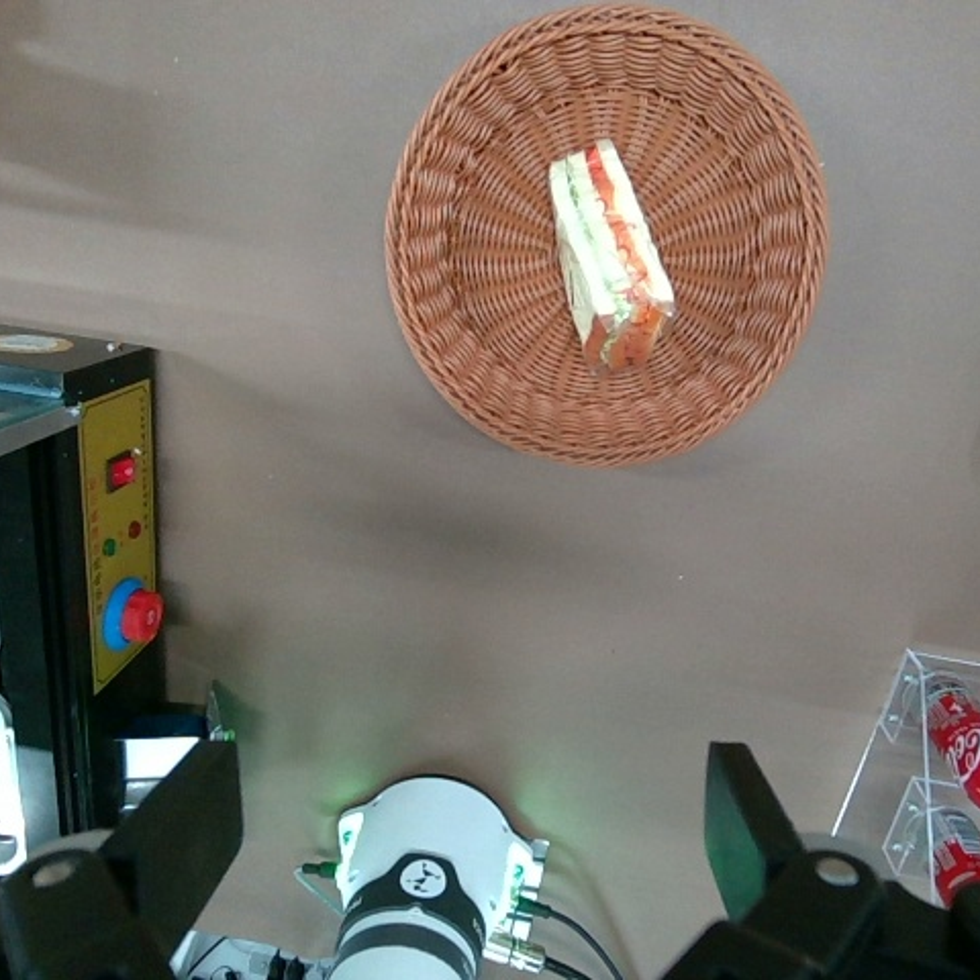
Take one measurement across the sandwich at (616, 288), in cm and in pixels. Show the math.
True size ~ 15.0 cm
Edge pixels: (569, 155), (642, 361)
Apparent size = sqrt((642 - 569)**2 + (361 - 155)**2) = 219 px
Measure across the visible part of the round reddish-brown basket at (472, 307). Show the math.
True size ~ 29.2 cm
Edge pixels: (384, 234), (827, 234)
Apparent size = 827 - 384 = 443 px
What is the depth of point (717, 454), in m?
0.624
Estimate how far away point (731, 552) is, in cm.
65.0
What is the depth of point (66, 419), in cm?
51.4
